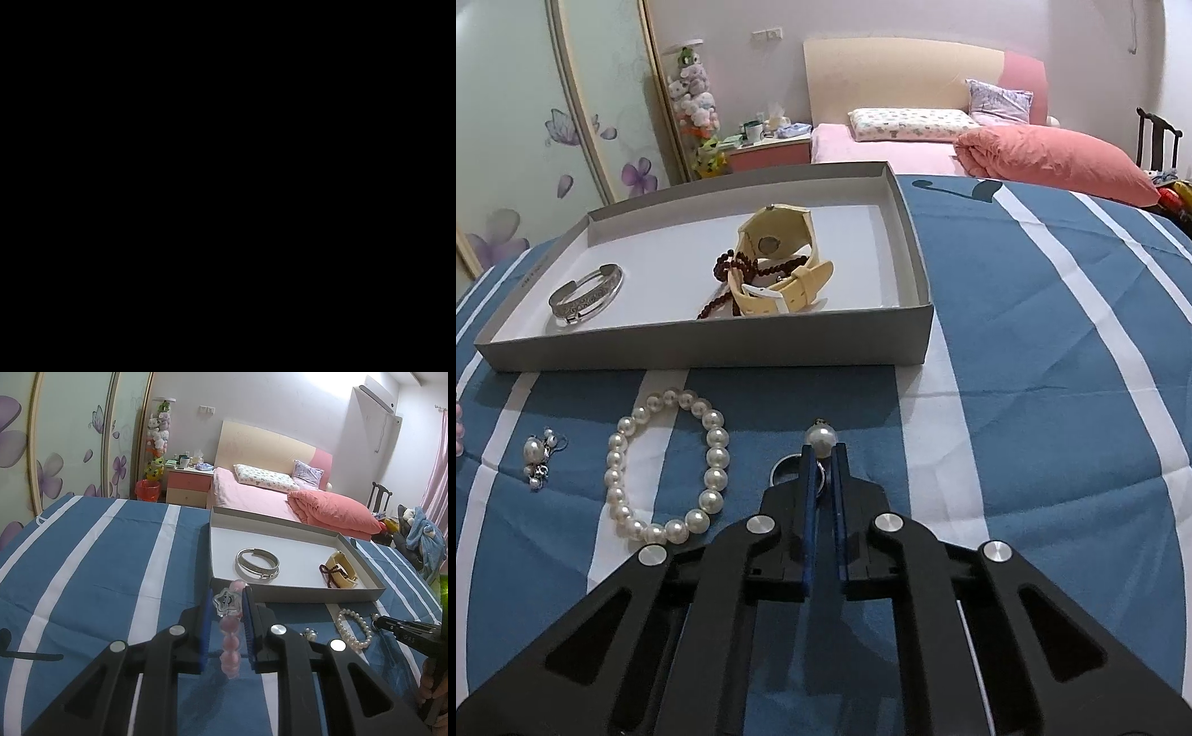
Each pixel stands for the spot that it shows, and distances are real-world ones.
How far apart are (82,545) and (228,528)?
275 mm

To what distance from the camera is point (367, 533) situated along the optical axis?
1.26m

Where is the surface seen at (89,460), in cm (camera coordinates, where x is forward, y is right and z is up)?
(95.2, -88.2, 59.7)

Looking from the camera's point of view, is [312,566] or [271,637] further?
[312,566]

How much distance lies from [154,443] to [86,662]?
2.06 meters

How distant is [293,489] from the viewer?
1.82 meters

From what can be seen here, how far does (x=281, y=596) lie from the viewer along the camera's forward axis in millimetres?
243

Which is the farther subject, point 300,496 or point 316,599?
point 300,496

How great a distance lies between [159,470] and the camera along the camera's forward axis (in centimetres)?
182.3

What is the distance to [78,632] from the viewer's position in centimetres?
15.1

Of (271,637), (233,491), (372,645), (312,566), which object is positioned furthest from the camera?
(233,491)

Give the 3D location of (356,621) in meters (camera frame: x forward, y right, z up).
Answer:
(0.245, 0.206, -0.108)

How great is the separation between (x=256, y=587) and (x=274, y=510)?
50.14 inches

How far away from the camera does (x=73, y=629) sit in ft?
0.49

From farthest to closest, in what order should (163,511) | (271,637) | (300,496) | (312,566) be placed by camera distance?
(300,496) → (163,511) → (312,566) → (271,637)

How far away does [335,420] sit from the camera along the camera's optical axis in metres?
1.79

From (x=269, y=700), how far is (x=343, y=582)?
240 millimetres

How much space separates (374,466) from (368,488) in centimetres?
39.5

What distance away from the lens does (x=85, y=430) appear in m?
0.77

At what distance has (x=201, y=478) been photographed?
1.83 m

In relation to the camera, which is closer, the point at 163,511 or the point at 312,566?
the point at 312,566

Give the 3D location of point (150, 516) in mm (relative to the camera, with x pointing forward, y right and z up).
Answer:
(370, -147, 73)

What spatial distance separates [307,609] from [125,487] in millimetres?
2012
